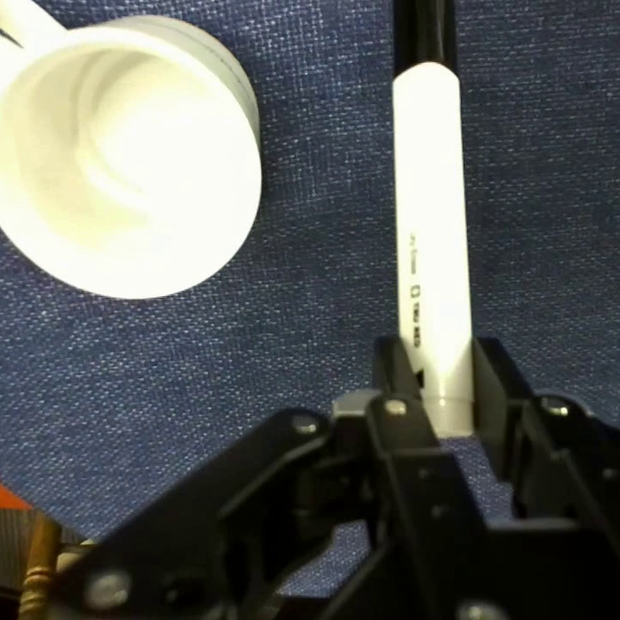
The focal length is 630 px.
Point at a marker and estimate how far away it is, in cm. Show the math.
Position in the image: (430, 197)
Endpoints: (396, 219), (465, 216)
Apparent size = sqrt((465 - 396)^2 + (219 - 216)^2) = 69 px
Actual size ≈ 1.9 cm
Depth = focal length * actual size / apparent size = 630 * 1.9 / 69 = 17.3 cm
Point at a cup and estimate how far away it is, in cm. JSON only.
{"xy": [117, 156], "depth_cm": 29.4}
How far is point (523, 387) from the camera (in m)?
0.14
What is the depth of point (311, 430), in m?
0.12
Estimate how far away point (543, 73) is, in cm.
30.9
